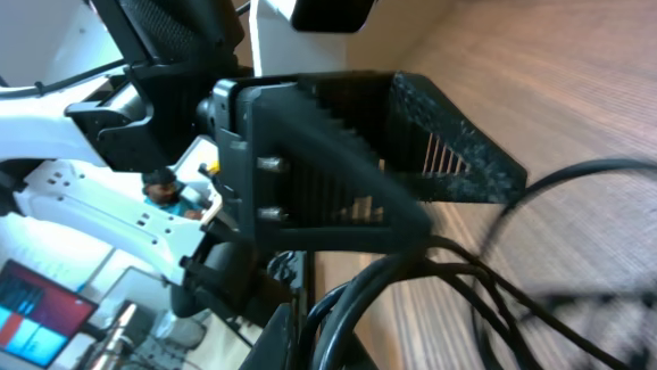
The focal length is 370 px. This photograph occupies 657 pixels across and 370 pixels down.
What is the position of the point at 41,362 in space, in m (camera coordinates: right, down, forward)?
(-1.119, 0.692, 1.363)

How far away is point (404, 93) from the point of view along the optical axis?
7.12 inches

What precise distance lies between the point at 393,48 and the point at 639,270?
707 millimetres

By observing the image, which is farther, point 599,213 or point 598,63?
point 598,63

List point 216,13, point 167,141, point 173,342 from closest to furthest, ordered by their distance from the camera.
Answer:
point 216,13 → point 167,141 → point 173,342

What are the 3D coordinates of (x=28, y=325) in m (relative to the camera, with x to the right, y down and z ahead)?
(-1.106, 0.517, 1.291)

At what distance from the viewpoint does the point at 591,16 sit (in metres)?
0.41

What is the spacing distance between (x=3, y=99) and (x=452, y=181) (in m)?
0.35

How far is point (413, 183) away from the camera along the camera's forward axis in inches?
7.20

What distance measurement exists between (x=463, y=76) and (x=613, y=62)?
0.745ft

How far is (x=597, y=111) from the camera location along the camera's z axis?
326 millimetres

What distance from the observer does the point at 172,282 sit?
38.5 centimetres

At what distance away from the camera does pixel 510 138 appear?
0.39 metres

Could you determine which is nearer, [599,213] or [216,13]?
[216,13]

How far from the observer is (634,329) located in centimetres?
21.0

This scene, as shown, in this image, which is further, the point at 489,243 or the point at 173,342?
the point at 173,342

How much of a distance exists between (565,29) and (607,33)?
0.217 feet

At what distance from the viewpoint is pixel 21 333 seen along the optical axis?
129.9 cm

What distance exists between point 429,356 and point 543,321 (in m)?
0.10

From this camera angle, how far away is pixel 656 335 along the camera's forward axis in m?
0.20

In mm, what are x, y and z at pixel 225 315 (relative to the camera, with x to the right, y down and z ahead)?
(-114, 145, 400)

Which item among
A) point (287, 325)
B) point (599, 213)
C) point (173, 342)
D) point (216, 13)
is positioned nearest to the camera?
point (287, 325)

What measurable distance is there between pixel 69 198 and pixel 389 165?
349mm
